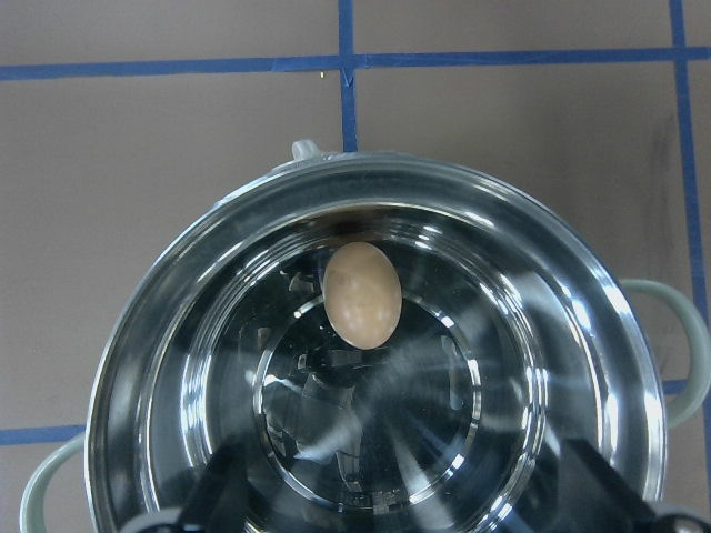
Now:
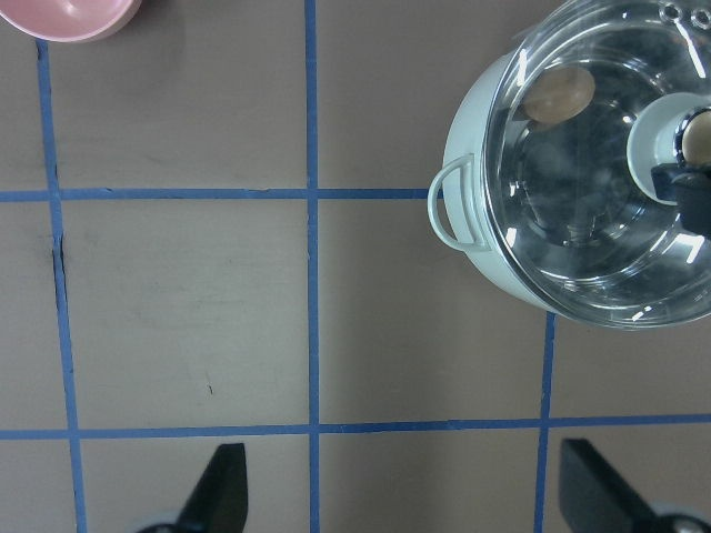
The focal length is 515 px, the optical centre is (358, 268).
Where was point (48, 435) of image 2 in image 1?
out of view
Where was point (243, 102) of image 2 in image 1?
out of view
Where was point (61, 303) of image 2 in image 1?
out of view
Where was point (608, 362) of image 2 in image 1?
out of view
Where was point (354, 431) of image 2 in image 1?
out of view
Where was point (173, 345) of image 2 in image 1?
out of view
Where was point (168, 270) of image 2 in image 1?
out of view
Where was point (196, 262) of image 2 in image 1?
out of view
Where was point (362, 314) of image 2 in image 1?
out of view
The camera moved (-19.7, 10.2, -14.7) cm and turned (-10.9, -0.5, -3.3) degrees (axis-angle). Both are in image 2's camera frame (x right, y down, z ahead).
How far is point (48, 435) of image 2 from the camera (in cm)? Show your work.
Same point in image 1: out of view, so can't triangulate
Depth: about 51.5 cm
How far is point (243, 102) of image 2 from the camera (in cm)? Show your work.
Same point in image 1: out of view, so can't triangulate
Depth: about 47.8 cm
